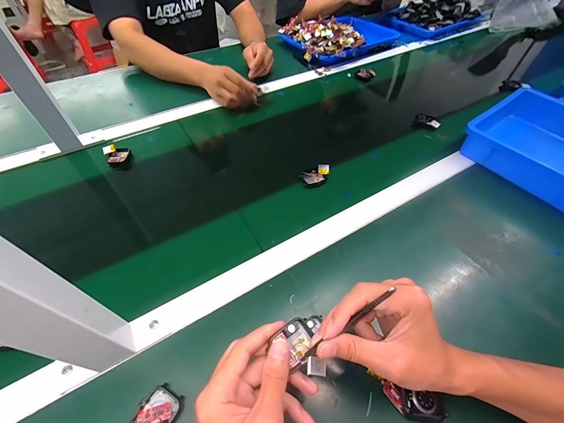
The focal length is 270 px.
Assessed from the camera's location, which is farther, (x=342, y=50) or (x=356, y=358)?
(x=342, y=50)

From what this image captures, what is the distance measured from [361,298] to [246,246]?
1.059 feet

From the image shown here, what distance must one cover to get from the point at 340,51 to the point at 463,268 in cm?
66.2

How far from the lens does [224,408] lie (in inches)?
8.10

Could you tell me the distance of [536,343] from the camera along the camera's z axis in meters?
0.326

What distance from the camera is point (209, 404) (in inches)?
8.09

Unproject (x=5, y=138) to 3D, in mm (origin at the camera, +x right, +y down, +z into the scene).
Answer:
(-608, -161, 588)

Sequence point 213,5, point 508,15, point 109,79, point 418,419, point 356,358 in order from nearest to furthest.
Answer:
point 356,358 < point 418,419 < point 109,79 < point 213,5 < point 508,15

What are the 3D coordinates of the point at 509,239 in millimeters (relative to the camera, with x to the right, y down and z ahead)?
(355, 44, 418)

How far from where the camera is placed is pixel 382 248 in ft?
1.279

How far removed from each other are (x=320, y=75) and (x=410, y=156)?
0.343 meters

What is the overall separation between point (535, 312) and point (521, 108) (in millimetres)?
483

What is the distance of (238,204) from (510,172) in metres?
1.013

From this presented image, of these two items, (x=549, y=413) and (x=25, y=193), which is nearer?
(x=549, y=413)

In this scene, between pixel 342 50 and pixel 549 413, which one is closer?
pixel 549 413

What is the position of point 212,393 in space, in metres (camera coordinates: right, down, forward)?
(-0.055, 0.143, 0.211)

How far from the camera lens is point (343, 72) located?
2.585ft

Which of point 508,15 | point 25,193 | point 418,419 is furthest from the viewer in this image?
point 508,15

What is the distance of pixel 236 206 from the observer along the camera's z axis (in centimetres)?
129.0

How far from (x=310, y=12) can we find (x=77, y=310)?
1113mm

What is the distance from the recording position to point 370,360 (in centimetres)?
22.4

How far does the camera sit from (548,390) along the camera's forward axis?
0.238 m

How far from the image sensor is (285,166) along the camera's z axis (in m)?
1.304
